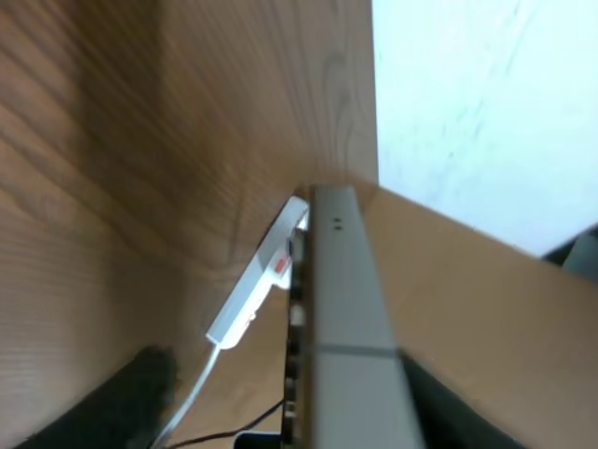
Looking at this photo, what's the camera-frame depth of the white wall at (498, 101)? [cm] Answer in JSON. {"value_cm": 48.7}
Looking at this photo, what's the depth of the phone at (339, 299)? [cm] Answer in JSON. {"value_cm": 9.3}
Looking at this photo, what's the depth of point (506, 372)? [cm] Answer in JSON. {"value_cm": 78.3}
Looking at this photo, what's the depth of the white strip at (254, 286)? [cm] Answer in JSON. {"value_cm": 48.5}
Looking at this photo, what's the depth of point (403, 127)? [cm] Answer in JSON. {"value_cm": 66.6}
